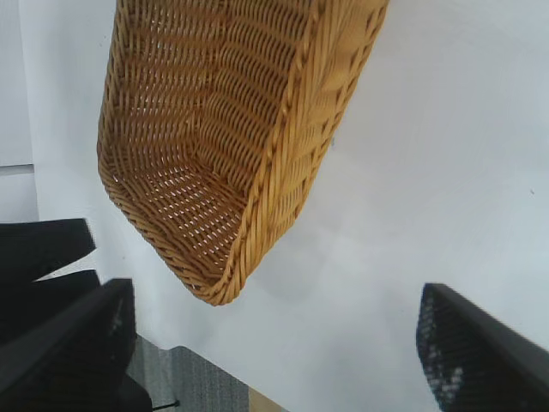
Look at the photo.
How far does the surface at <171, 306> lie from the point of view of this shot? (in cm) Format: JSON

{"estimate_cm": 49.2}

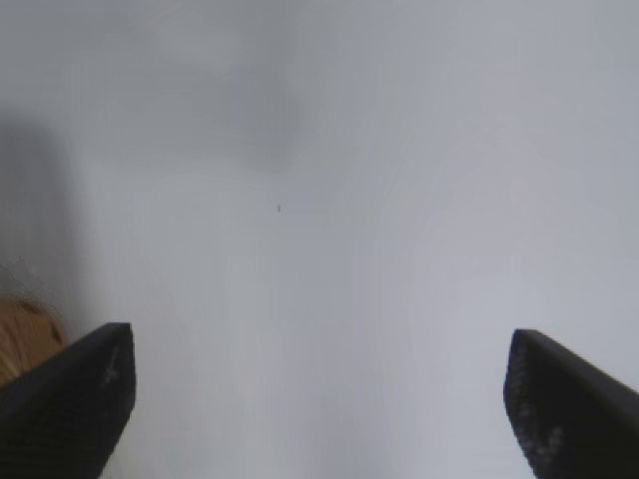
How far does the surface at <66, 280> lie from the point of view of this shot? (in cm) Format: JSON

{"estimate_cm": 32.4}

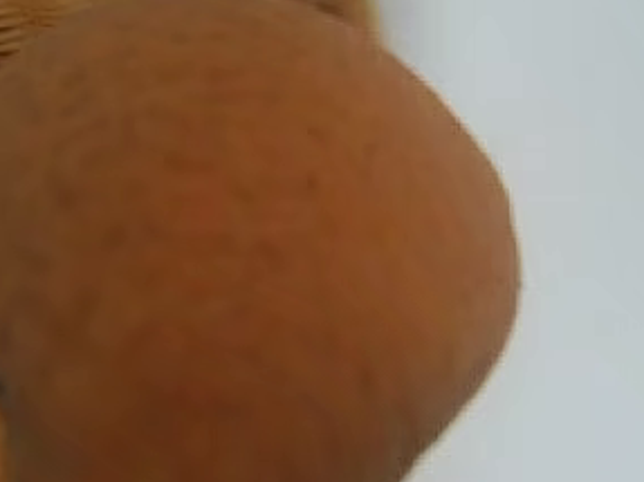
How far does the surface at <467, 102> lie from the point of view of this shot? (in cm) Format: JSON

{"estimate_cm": 30.3}

